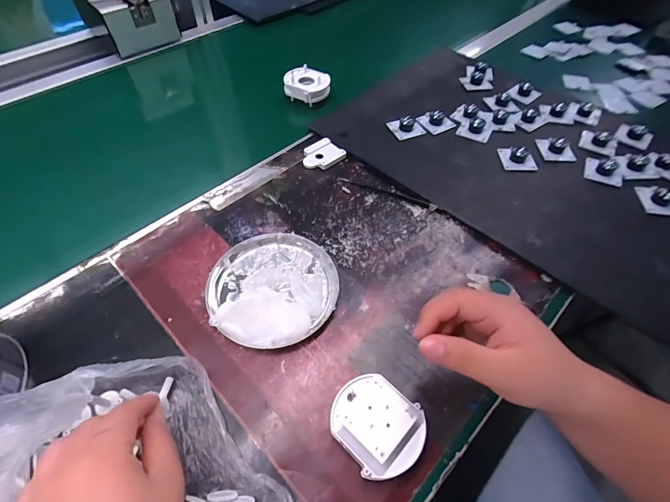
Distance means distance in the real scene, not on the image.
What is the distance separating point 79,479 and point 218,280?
206 mm

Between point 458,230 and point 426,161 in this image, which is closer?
point 458,230

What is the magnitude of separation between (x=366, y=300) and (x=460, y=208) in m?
0.175

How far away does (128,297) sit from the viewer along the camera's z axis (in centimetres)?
35.9

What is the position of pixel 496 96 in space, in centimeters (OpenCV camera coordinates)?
(25.5, -24.4, 56.2)

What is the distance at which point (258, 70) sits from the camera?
0.859 metres

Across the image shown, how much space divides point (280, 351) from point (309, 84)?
1.394 ft

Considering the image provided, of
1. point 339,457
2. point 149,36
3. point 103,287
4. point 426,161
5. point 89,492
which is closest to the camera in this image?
point 89,492

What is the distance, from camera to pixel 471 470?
1.522ft

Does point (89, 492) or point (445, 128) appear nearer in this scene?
point (89, 492)

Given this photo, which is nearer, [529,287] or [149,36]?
[529,287]

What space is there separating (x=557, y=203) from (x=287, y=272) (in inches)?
12.68

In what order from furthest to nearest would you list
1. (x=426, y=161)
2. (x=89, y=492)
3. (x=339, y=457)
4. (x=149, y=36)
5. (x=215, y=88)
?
(x=215, y=88) > (x=149, y=36) > (x=426, y=161) > (x=339, y=457) > (x=89, y=492)

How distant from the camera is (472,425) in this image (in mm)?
292

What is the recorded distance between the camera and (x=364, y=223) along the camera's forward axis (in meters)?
0.420

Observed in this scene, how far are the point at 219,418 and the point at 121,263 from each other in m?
0.205

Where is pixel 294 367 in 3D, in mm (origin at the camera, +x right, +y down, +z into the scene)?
(-37, 105, 320)

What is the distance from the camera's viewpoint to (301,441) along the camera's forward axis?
0.934 ft

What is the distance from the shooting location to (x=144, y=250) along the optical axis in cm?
39.1

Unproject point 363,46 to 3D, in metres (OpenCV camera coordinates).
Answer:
(0.066, -0.464, 0.806)

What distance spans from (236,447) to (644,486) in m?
0.303

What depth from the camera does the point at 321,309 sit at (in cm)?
35.2

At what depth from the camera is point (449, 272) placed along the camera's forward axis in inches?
14.90
